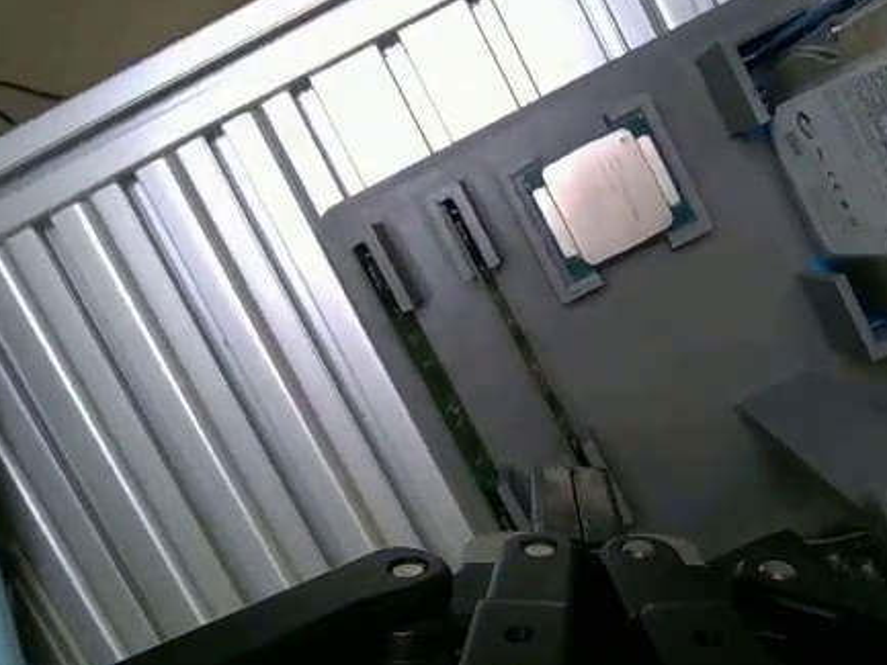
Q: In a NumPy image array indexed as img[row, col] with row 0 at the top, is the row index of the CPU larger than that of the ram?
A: No
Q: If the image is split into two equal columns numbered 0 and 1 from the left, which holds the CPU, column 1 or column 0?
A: Column 1
